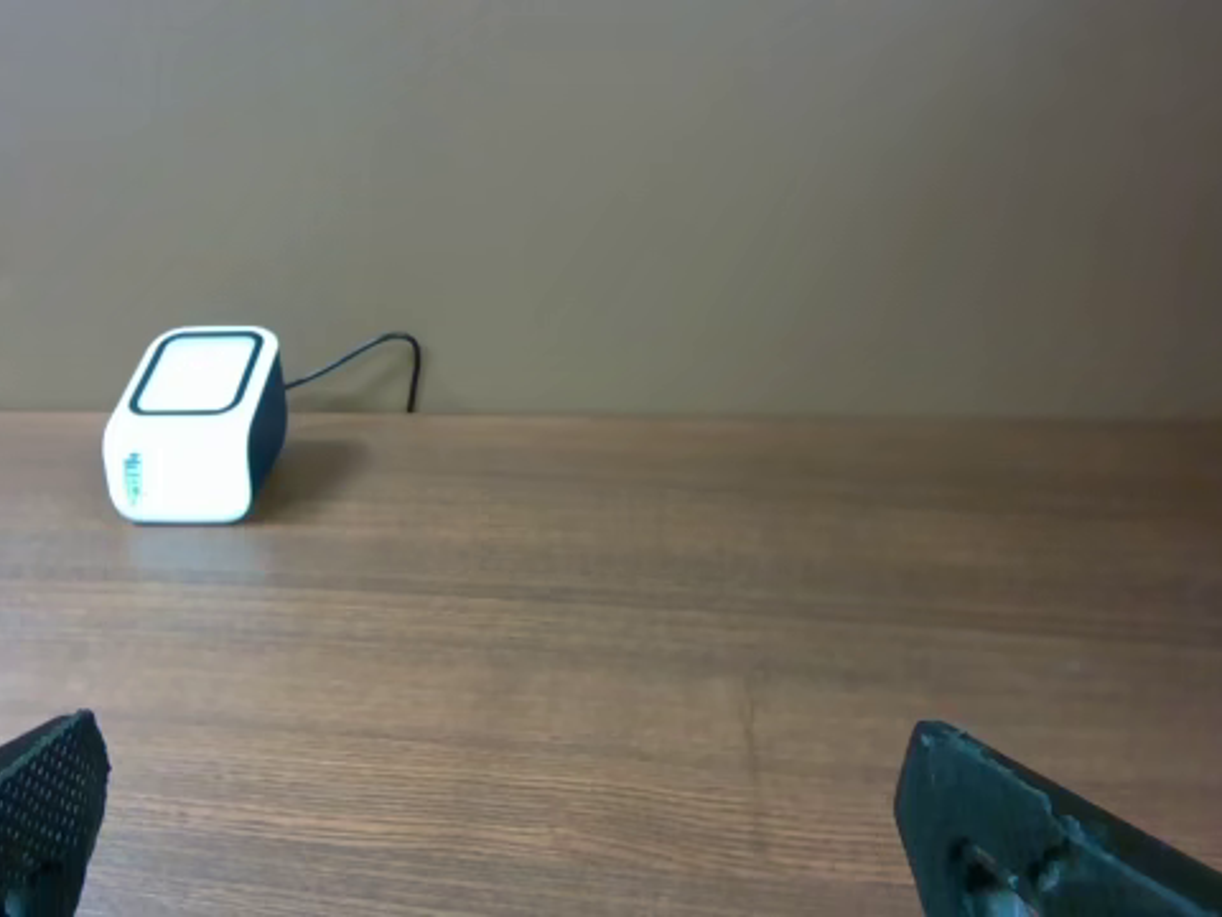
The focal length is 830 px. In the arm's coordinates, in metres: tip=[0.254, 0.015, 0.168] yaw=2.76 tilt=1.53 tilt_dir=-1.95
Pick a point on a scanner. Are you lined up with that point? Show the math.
Scanner: pixel (194, 426)
Going straight down, the gripper lands: below the image
Gap right in the image ≈ -0.186 m
Gap up in the image ≈ 0.372 m
Image right, in the arm's axes = (cos(yaw), sin(yaw)) = (cos(2.76), sin(2.76)) = (-0.928, 0.372)
Image up, in the arm's axes = (-sin(yaw), cos(yaw)) = (-0.372, -0.928)
Move = gap right · image right + gap up · image up = -0.186 · (-0.928, 0.372) + 0.372 · (-0.372, -0.928) = (0.034, -0.414) m
New position = tip + move = (0.254, 0.015) + (0.034, -0.414) = (0.288, -0.399) m
Length of the move = √(0.034² + (-0.414)²) = 0.415 m
Lined up (within 0.02 m)? 0.415 ≥ 0.02, so no
